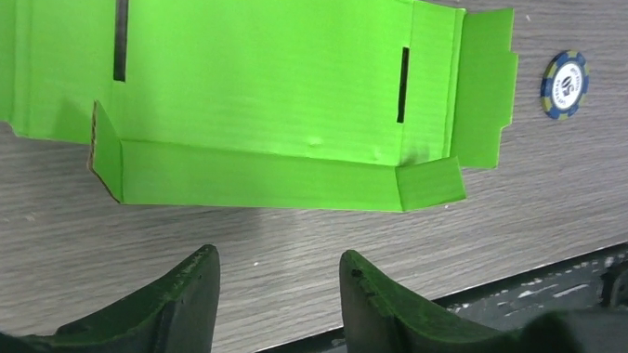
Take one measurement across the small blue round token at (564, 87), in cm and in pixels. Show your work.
Physical size ≈ 3.9 cm
Opposite edges: (564, 51), (564, 118)
Size in the image = 118 − 51 = 67 px
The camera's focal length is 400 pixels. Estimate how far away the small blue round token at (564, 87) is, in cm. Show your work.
Distance from the camera = focal length × physical size / size in the image = 400 × 3.9 / 67 = 23.3 cm
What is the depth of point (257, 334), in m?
0.196
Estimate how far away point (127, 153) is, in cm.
13.9
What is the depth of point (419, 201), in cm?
18.7
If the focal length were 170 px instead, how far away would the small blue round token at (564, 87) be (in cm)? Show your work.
Distance from the camera = focal length × physical size / size in the image = 170 × 3.9 / 67 = 9.9 cm
